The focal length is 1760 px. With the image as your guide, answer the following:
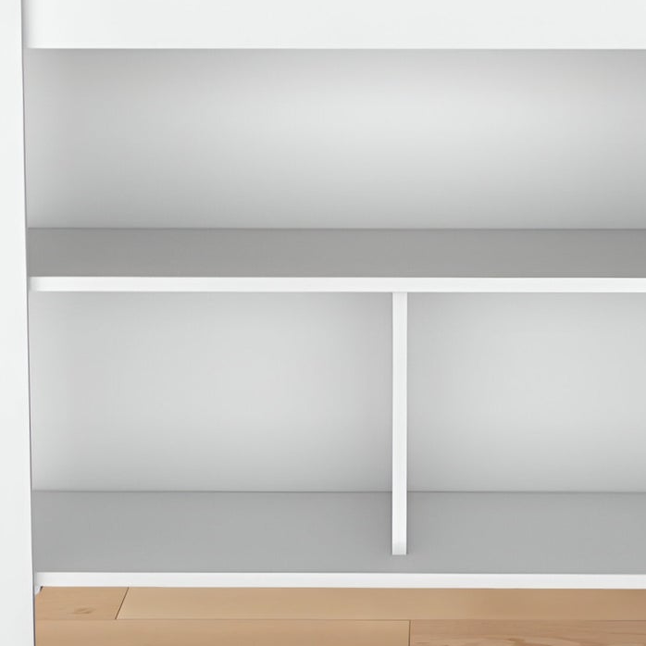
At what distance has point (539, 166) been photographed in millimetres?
1949

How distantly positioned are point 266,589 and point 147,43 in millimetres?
806

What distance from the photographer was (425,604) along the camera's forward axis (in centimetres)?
211

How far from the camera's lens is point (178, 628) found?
2047mm

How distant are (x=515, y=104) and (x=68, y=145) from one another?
0.50 metres

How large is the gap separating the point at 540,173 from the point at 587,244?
0.13 metres

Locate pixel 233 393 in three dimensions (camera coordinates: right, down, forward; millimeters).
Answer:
(-101, 80, 1998)

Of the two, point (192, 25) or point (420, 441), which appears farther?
point (420, 441)

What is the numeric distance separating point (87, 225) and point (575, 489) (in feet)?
2.06

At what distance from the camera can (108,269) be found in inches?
67.4

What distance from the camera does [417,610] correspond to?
6.85ft

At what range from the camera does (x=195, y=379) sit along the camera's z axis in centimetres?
200

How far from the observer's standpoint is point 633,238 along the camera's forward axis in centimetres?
189

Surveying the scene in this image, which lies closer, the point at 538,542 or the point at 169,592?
the point at 538,542

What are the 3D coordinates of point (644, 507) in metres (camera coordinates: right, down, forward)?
(0.35, 0.20, 1.91)

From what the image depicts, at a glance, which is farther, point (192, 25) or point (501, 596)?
point (501, 596)

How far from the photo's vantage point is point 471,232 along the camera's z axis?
193cm

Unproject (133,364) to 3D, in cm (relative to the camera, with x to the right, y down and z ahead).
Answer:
(-21, 5, 199)

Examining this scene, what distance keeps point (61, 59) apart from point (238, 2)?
1.35 ft

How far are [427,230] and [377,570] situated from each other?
406 millimetres

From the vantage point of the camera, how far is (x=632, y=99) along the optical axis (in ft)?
6.35
